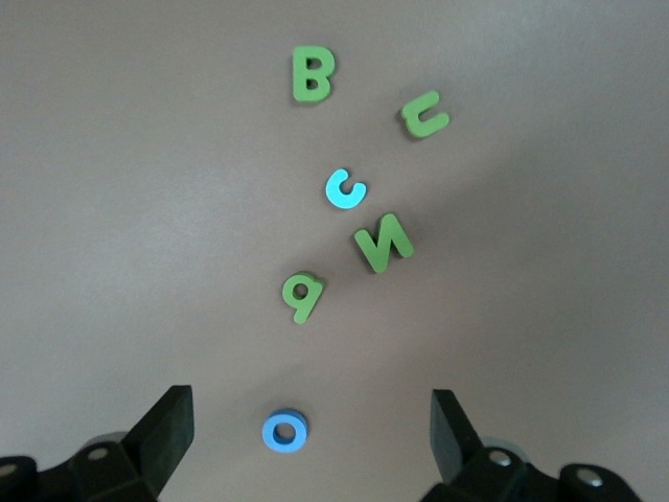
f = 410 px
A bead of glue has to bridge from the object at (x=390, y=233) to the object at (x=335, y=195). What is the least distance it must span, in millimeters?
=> Roughly 15 millimetres.
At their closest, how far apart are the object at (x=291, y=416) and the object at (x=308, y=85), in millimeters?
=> Roughly 213 millimetres.
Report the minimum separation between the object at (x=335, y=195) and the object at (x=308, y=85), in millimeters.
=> Roughly 42 millimetres.
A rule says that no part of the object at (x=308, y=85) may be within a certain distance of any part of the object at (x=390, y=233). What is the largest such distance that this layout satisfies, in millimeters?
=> Roughly 81 millimetres.
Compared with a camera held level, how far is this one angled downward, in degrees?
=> Roughly 79°.
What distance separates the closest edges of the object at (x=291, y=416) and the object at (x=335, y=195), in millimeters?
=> Roughly 152 millimetres.
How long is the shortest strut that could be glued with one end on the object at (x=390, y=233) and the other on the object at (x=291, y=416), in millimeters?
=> Roughly 121 millimetres.
